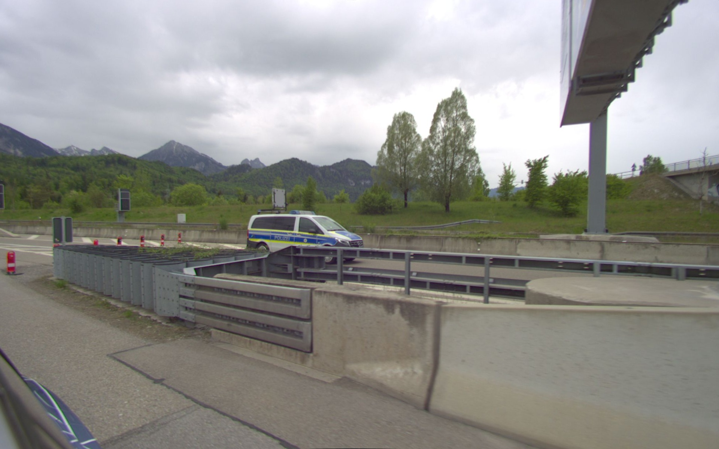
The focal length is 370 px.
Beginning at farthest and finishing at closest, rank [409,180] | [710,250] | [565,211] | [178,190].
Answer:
[178,190] → [409,180] → [565,211] → [710,250]

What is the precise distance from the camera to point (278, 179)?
74.4m

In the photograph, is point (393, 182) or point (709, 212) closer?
point (709, 212)

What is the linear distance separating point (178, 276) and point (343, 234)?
9069mm

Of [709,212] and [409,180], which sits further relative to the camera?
[409,180]

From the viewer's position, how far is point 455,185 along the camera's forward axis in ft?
142

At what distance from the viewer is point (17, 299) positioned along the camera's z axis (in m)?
8.00

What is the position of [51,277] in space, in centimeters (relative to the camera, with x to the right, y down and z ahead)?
(-909, 157, 1123)

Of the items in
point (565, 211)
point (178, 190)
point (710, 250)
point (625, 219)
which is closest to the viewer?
point (710, 250)

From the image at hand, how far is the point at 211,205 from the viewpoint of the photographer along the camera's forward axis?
7303 centimetres

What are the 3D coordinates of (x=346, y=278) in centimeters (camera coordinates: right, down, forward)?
(-14, 103, 715)

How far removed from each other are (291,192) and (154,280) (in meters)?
51.4

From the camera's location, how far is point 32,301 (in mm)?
7776

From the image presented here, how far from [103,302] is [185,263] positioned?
8.25 ft

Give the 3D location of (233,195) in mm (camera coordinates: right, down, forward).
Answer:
(-19187, -4253, 59612)

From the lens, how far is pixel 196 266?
6.50m

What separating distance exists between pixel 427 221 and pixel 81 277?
121ft

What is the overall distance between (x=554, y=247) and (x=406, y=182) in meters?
33.3

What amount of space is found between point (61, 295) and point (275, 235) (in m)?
7.57

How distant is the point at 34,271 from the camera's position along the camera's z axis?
1293 centimetres

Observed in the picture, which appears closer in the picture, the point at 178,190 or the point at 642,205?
the point at 642,205

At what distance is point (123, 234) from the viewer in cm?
3102

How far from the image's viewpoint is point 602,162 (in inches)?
662
